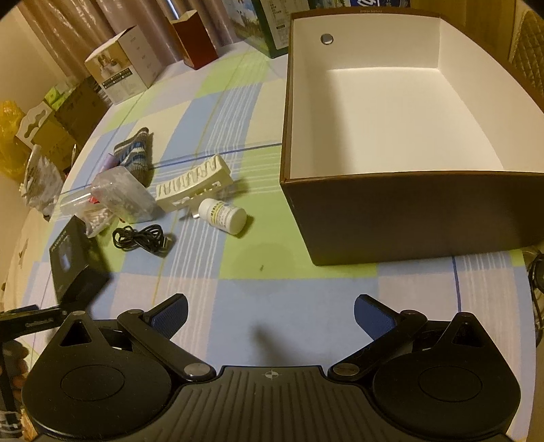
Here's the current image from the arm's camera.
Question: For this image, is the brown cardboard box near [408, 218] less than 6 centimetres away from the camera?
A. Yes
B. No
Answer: B

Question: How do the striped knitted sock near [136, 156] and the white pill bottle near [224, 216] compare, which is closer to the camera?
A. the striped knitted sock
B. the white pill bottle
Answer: B

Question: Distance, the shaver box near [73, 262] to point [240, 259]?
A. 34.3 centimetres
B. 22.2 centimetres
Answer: B

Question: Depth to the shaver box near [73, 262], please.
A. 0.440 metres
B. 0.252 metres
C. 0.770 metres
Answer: B

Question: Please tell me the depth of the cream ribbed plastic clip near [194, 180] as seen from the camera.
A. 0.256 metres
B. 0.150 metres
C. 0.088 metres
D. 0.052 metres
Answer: A

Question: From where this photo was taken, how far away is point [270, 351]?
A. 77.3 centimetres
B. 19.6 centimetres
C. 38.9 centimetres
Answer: B

